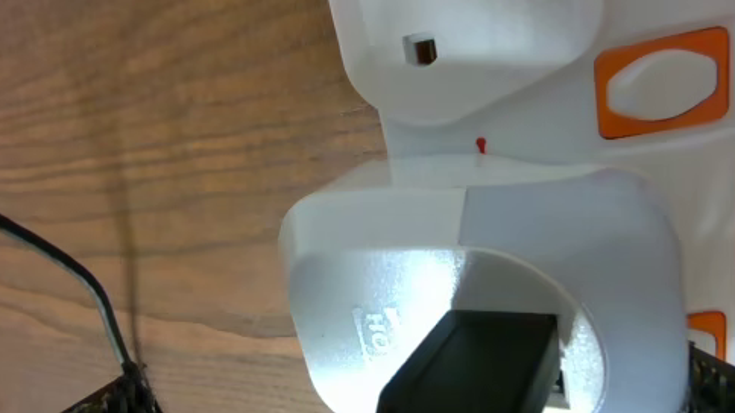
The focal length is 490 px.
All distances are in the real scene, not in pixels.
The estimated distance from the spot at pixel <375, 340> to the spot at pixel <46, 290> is 0.222 metres.
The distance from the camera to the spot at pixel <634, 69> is 0.081 metres.
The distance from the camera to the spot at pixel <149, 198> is 0.183 metres.
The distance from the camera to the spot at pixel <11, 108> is 0.198 metres.
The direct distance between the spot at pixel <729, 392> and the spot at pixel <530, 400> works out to 0.039 metres.
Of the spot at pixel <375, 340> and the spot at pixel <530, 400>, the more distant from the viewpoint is the spot at pixel <375, 340>.
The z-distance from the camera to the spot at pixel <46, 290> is 0.240 metres.
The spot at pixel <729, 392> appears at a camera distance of 0.070 metres.
